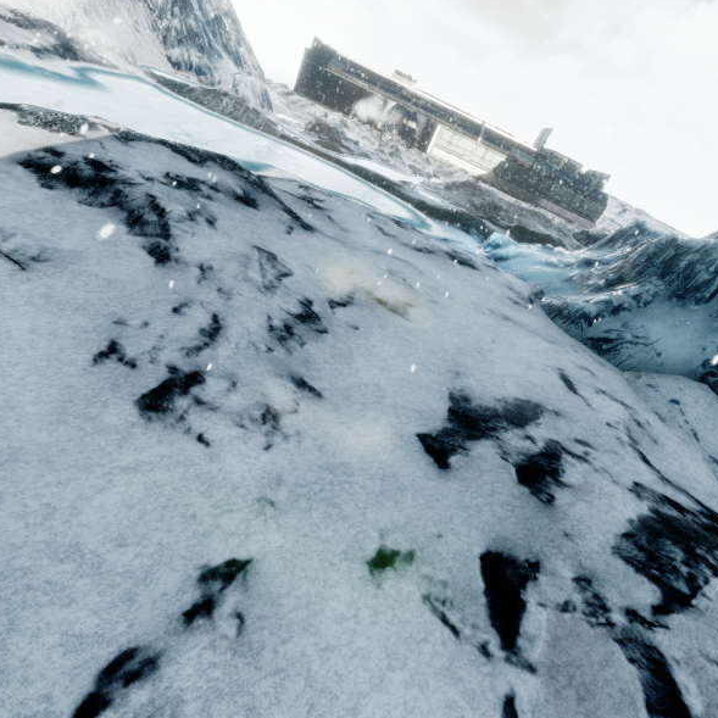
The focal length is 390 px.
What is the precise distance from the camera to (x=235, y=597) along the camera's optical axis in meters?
2.34

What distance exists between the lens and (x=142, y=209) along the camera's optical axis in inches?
217

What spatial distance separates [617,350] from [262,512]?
9.74 m

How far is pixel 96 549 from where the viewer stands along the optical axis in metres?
2.29

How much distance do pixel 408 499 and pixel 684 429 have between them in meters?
6.99

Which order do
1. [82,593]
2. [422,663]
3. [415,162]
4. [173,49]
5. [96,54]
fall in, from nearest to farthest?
[82,593] < [422,663] < [96,54] < [173,49] < [415,162]

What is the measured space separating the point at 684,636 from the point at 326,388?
142 inches

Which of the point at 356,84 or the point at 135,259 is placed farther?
the point at 356,84

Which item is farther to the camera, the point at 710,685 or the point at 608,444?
the point at 608,444

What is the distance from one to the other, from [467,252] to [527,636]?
443 inches

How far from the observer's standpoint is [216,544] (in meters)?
2.55

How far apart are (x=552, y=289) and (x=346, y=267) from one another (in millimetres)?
7952

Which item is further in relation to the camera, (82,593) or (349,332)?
(349,332)

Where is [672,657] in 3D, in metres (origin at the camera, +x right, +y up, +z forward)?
(2.26, -2.15, 2.93)

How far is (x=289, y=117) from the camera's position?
27.4 meters

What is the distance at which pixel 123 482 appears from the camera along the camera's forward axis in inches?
105

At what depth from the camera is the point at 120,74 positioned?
51.3 ft

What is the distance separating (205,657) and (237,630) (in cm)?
19

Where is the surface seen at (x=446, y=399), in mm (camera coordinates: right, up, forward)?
(1159, -522, 5219)

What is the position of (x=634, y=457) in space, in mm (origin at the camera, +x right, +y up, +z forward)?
(3814, -1356, 5520)

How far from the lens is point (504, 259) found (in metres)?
13.9

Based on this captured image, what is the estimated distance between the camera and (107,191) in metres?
5.50

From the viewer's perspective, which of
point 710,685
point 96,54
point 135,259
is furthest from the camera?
point 96,54
